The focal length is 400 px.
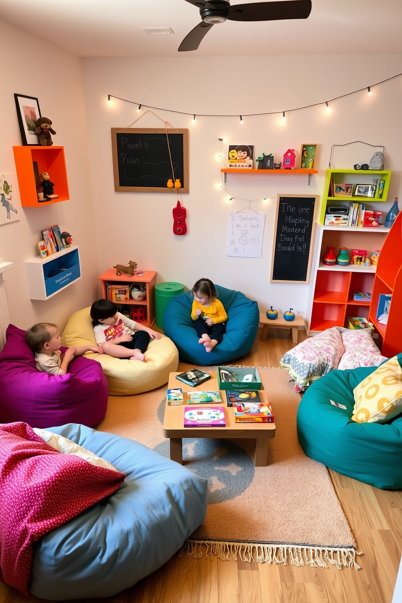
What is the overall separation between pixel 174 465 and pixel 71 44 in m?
3.34

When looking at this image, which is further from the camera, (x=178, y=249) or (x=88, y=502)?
(x=178, y=249)

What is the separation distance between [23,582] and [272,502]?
127 centimetres

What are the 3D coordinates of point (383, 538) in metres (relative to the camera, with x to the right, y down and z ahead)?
(0.92, 1.20, 2.03)

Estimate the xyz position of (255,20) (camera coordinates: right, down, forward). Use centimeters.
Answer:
(28, -143, 204)

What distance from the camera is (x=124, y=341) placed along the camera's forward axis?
3424 mm

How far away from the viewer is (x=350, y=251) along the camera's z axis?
4.10 metres

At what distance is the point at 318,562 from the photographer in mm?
1905

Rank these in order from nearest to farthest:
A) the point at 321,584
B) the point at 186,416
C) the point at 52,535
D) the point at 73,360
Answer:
the point at 52,535 < the point at 321,584 < the point at 186,416 < the point at 73,360

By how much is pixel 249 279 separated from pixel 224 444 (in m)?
2.07

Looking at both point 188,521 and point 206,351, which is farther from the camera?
point 206,351

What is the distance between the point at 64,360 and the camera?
2924mm

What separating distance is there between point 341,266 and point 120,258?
90.8 inches

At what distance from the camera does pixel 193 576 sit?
6.07ft

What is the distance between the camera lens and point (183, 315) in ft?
12.5

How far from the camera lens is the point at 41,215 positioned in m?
3.23

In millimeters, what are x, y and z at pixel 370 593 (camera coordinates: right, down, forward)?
(750, 1295, 1779)

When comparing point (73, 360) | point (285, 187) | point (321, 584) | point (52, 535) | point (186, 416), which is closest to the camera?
point (52, 535)

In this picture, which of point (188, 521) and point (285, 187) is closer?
point (188, 521)

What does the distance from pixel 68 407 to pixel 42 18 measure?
2535 mm

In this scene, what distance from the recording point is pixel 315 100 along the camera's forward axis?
145 inches

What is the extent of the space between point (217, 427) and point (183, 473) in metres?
0.40

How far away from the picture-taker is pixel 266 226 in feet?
13.5
